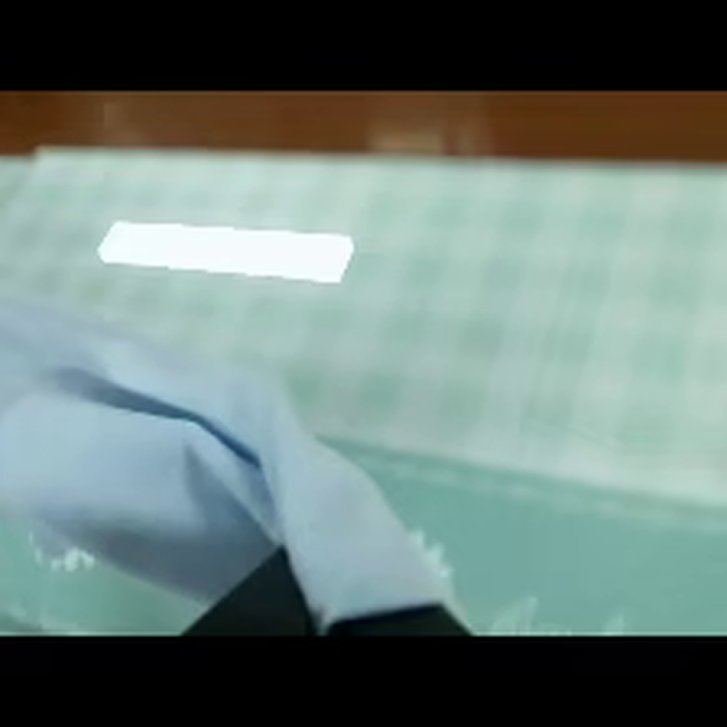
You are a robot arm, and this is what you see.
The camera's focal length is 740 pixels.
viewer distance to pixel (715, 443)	60cm
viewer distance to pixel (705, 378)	63cm
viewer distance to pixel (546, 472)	63cm
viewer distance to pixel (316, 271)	80cm
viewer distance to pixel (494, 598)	59cm
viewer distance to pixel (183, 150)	97cm
